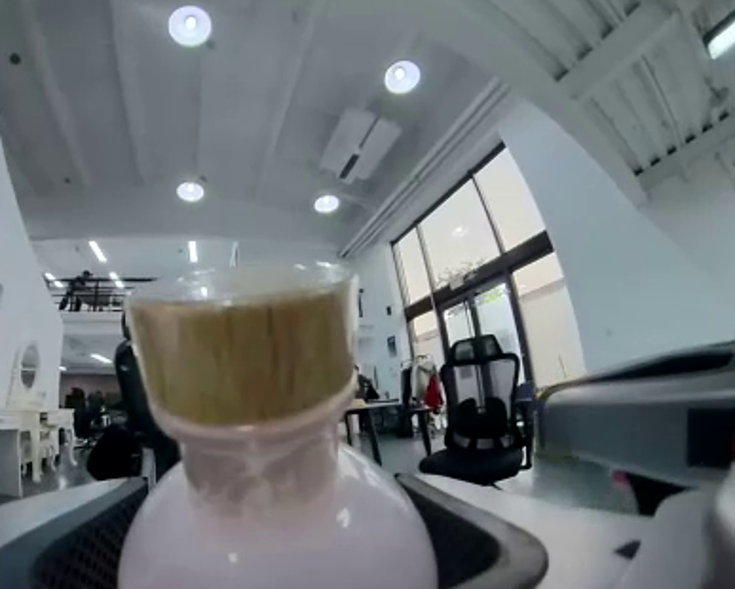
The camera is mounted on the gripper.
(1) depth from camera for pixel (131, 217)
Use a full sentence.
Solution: From where the picture was taken, pixel (131, 217) is about 4.72m away.
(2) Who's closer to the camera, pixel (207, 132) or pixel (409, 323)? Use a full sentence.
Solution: Of pixel (409, 323) and pixel (207, 132), the one nearer the lens is pixel (207, 132).
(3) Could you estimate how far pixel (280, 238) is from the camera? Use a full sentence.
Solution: By my estimate, pixel (280, 238) is 6.59m from the camera.
